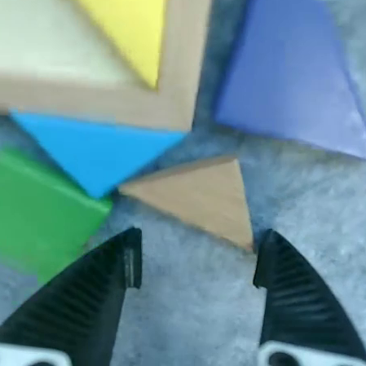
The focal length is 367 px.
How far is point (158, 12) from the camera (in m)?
0.09
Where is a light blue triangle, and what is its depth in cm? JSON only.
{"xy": [94, 149], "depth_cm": 10.5}
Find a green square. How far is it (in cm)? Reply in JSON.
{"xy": [33, 214], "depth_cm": 11.6}
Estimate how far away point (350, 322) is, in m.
0.08
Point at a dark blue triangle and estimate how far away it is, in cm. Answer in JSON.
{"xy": [293, 81], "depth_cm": 9.5}
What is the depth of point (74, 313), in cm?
8.8
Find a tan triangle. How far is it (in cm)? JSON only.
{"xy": [200, 196], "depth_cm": 10.9}
